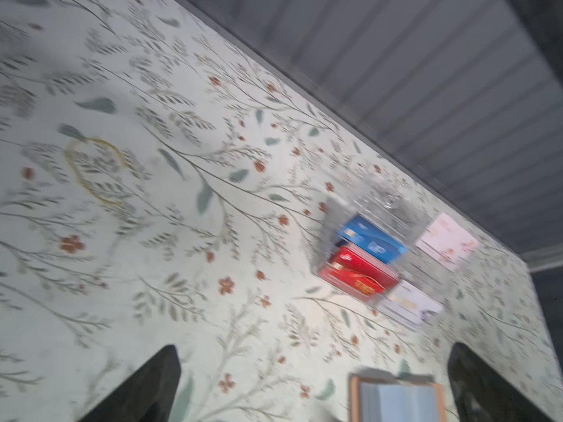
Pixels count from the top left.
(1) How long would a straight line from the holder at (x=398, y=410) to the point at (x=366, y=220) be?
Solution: 20.5 centimetres
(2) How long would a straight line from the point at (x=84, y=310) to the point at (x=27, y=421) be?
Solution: 6.4 centimetres
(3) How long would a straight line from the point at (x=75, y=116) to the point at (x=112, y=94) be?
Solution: 4.3 centimetres
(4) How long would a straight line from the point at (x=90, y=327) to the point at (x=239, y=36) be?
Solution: 44.0 centimetres
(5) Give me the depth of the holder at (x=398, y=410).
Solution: 30.0 centimetres
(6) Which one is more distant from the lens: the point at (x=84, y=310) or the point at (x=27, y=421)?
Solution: the point at (x=84, y=310)
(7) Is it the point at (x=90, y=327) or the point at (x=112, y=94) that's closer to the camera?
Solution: the point at (x=90, y=327)
